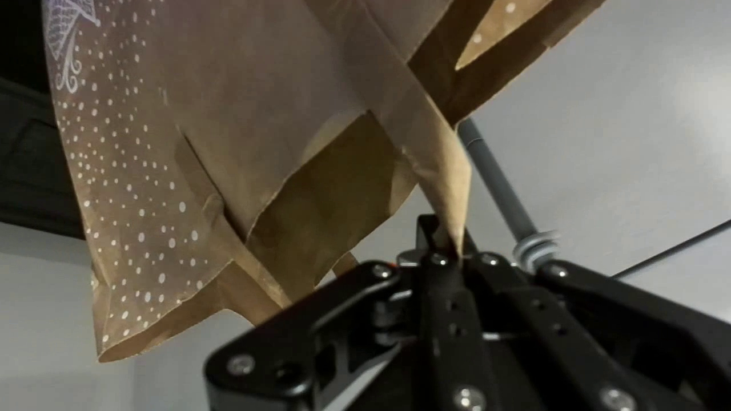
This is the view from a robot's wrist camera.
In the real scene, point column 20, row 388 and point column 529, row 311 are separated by 137.9 centimetres, point to point.
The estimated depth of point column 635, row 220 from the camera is 56.4 centimetres.
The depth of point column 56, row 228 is 119.9 centimetres.
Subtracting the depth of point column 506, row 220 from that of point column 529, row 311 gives -43.0 centimetres.
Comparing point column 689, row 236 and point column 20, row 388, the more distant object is point column 20, row 388.
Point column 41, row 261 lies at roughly 121.8 centimetres from the camera.
